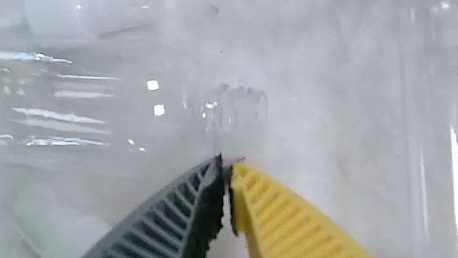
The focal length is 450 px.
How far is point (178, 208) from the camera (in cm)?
10.9
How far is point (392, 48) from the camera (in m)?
0.154
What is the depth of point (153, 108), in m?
0.159
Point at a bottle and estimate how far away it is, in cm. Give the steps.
Location: (101, 109)
Opposite edges: (101, 42), (101, 172)
Span in the image = 172 - 42 = 130 px
Real span: about 5.0 cm
Depth = focal length * real span / span in the image = 450 * 5.0 / 130 = 17.3 cm
